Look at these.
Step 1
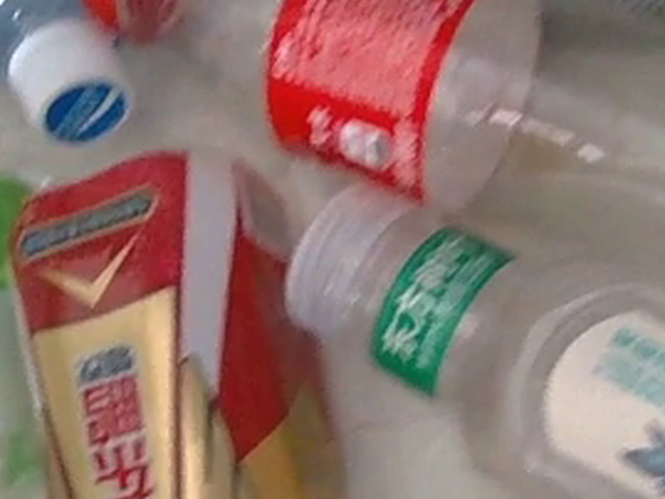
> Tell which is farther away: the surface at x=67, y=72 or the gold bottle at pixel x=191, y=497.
The surface at x=67, y=72
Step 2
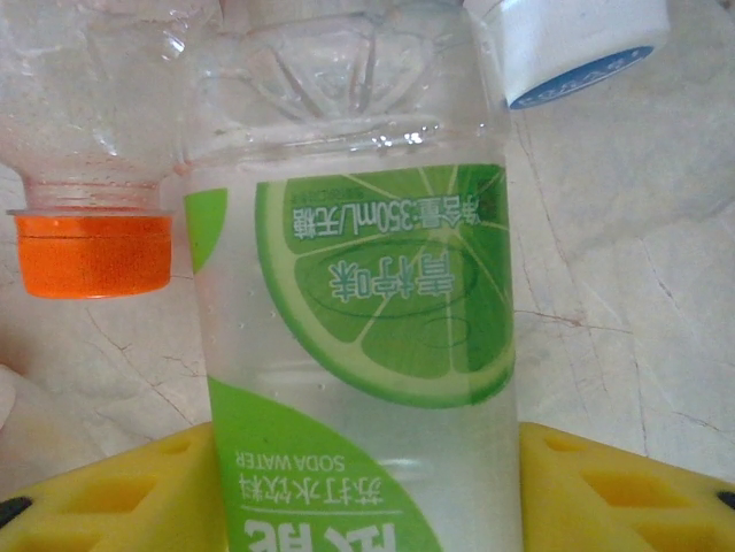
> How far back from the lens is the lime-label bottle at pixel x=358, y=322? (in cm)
Roughly 6.5 cm
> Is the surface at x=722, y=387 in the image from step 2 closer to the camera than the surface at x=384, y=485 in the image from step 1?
Yes
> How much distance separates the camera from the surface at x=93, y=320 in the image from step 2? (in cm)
Roughly 13.5 cm
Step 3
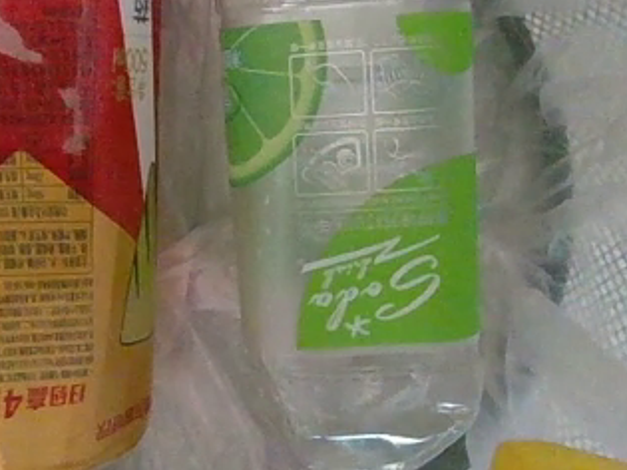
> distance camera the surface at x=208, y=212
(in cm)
Roughly 23.2 cm
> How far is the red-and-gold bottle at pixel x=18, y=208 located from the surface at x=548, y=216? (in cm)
Roughly 14.5 cm
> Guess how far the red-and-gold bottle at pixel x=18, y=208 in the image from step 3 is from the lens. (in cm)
Roughly 16.3 cm
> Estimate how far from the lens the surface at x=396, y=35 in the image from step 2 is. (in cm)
Roughly 6.8 cm
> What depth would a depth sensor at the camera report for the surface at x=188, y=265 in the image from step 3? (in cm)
Roughly 23.5 cm
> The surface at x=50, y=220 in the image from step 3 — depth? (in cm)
Roughly 16.7 cm
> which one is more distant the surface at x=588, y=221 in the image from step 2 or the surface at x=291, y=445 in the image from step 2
The surface at x=588, y=221 in the image from step 2
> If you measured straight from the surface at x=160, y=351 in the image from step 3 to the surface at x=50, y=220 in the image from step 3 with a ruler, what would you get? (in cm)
Roughly 8.5 cm
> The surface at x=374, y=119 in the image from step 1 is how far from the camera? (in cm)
Roughly 22.9 cm
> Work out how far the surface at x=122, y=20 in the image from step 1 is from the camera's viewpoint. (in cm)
Roughly 28.5 cm
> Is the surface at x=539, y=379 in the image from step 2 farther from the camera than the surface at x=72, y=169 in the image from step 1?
No
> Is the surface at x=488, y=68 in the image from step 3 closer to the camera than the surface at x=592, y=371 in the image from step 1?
No
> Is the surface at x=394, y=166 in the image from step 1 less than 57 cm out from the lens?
Yes
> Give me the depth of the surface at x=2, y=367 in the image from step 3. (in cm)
Roughly 17.0 cm
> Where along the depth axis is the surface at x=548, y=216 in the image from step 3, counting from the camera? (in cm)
Roughly 23.1 cm
